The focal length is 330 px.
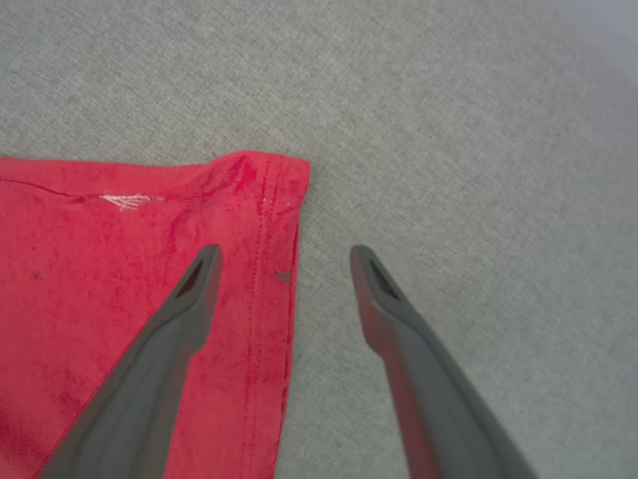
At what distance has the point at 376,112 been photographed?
0.166 meters

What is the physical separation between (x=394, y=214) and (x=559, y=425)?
0.543 ft

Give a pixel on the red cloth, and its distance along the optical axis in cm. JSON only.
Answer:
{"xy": [25, 300], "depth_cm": 13.0}

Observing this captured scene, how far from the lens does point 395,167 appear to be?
16.9 centimetres

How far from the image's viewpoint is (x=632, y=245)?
0.696 feet

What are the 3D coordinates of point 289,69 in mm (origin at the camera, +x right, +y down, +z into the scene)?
(-14, -83, 155)

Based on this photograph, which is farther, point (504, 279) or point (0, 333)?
point (504, 279)

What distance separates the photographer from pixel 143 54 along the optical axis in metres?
0.139

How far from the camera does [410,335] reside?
0.078 meters

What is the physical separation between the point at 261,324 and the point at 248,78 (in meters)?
0.118

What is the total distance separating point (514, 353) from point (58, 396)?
0.767 feet

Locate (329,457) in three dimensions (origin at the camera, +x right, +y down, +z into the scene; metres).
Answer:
(0.006, 0.114, 0.171)

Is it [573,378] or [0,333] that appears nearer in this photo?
[0,333]

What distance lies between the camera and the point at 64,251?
133 millimetres

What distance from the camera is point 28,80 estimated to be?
0.419 ft

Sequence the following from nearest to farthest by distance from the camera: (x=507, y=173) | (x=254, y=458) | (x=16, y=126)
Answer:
1. (x=16, y=126)
2. (x=254, y=458)
3. (x=507, y=173)

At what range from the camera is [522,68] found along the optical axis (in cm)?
19.1

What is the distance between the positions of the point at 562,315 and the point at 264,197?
0.183 meters
